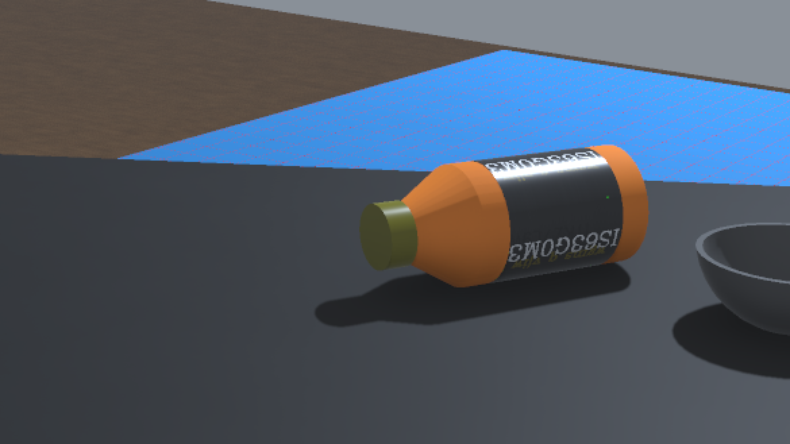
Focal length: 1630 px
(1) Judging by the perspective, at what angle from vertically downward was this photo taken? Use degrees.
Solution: 73 deg
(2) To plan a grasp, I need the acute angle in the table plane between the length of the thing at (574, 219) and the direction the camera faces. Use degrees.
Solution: 60 deg
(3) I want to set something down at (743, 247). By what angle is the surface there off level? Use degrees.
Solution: 66 deg
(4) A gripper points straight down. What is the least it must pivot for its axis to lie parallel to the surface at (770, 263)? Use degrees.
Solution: 35 deg
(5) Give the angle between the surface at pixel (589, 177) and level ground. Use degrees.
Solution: 42 deg
